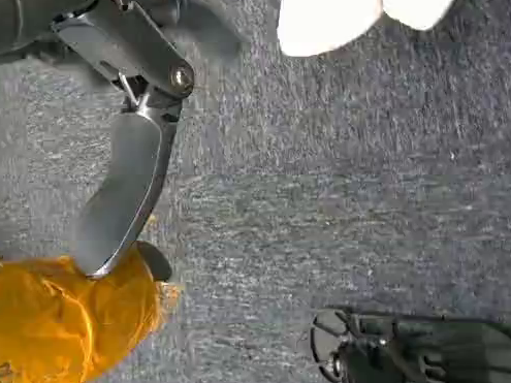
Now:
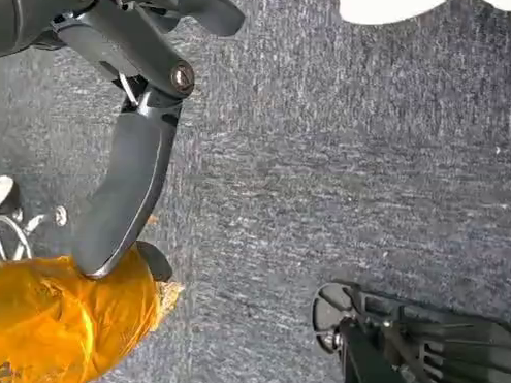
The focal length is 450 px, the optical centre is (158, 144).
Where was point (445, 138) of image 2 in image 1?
[404, 152]
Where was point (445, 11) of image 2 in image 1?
[381, 37]
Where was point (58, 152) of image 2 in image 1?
[39, 219]
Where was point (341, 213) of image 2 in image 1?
[321, 238]
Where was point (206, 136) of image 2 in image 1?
[183, 183]
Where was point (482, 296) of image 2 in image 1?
[468, 299]
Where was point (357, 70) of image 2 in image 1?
[313, 100]
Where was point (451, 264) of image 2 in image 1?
[433, 272]
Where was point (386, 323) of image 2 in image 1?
[383, 341]
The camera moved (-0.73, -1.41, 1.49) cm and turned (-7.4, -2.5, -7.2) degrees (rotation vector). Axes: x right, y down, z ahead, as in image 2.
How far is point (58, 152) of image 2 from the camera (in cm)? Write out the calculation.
Same point in image 1: (39, 219)
Lens distortion: small
Corrected for the turn = (39, 219) rotated by (7.4, 2.5, 7.2) degrees = (56, 146)
Disparity in y = 146 - 152 = -6 px, too small to triangulate
Depth ≈ 109.8 cm
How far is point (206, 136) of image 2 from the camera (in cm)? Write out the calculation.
Same point in image 1: (183, 183)
Lens distortion: small
Corrected for the turn = (183, 183) rotated by (7.4, 2.5, 7.2) degrees = (201, 129)
Disparity in y = 129 - 136 = -7 px, too small to triangulate
Depth ≈ 74.6 cm
